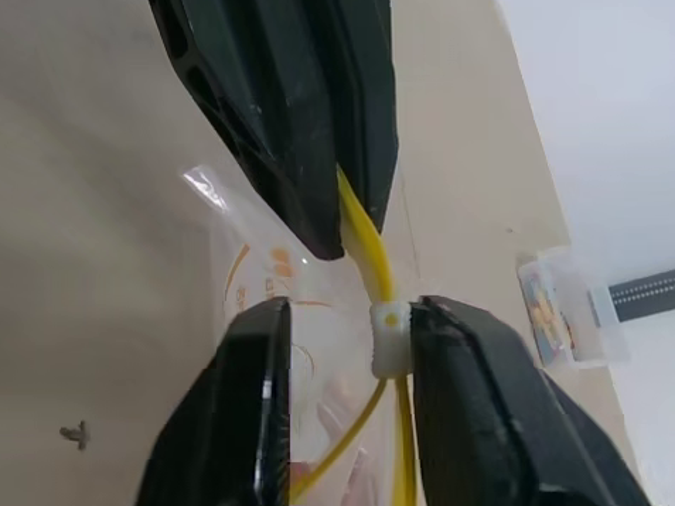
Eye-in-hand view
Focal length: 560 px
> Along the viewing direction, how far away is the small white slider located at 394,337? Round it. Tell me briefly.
Measured from the camera, the small white slider located at 394,337 is 9cm away.
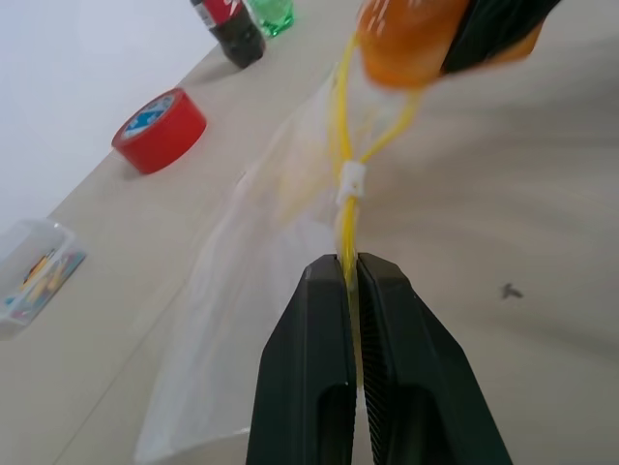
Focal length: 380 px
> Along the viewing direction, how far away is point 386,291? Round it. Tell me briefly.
Measured from the camera, point 386,291 is 7cm away.
